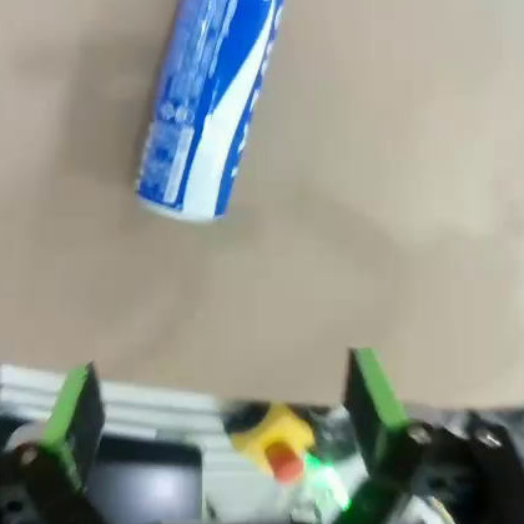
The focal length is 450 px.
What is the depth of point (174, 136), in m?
0.221
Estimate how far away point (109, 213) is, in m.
0.269
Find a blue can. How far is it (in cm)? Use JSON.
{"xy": [228, 11], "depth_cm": 20.0}
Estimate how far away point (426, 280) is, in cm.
37.2
